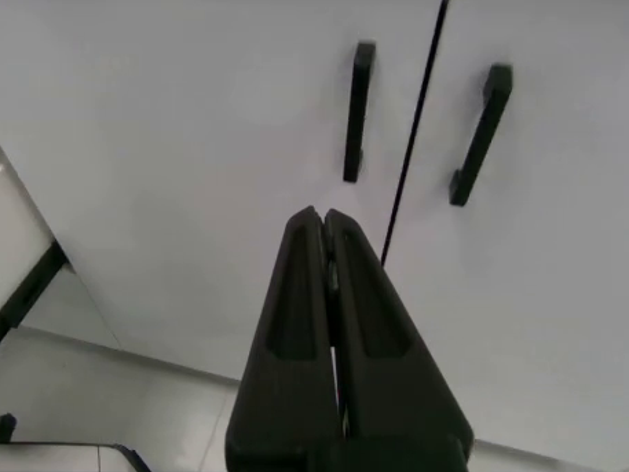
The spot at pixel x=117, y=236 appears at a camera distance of 51 centimetres.
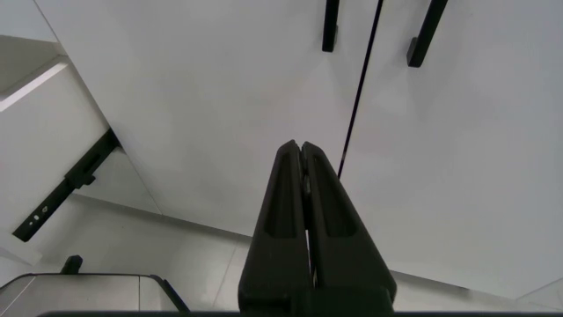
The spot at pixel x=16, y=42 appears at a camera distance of 40 centimetres.
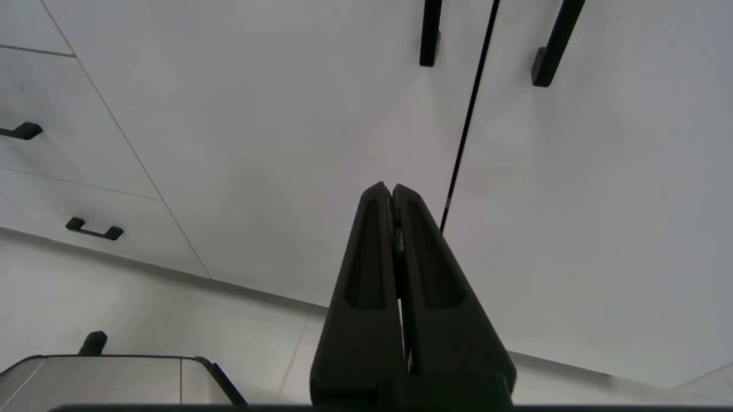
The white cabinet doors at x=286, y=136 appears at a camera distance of 39 centimetres.
